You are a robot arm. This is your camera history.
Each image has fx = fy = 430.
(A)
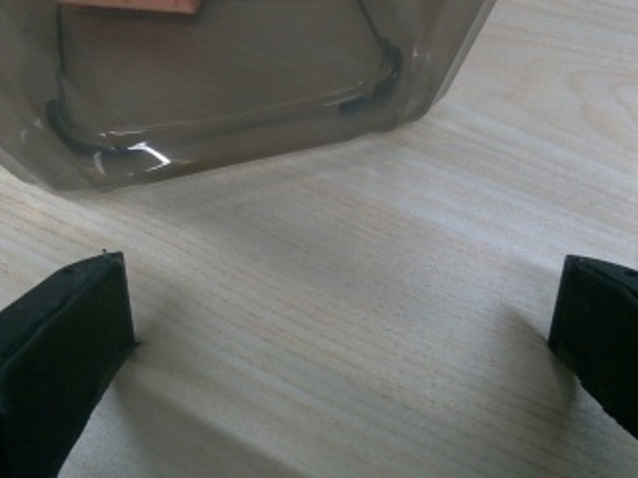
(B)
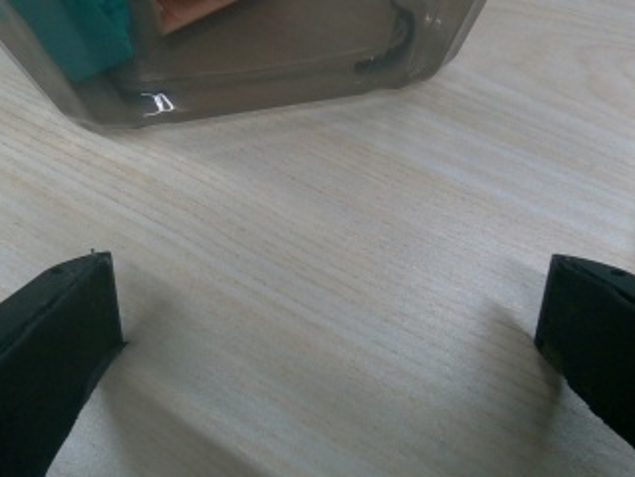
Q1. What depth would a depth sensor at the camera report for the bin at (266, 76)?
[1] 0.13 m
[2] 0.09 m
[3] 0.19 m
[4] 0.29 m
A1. 1

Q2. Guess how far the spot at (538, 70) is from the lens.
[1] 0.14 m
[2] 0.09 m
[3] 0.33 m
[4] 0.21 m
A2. 1

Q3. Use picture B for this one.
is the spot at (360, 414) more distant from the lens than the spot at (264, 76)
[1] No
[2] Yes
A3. 1

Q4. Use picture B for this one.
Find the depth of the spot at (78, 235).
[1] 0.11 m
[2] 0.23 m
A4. 1

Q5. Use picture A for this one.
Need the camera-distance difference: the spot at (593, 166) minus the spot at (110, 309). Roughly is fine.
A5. 0.05 m

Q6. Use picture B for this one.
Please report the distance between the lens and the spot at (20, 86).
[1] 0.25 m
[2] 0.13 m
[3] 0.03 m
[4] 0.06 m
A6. 2

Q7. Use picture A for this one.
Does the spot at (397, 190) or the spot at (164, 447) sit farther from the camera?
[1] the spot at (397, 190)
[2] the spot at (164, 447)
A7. 1

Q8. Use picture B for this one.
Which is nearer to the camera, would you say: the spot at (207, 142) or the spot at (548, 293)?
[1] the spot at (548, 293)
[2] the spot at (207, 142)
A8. 1

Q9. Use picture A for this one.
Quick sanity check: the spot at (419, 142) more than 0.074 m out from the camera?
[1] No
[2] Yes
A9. 2

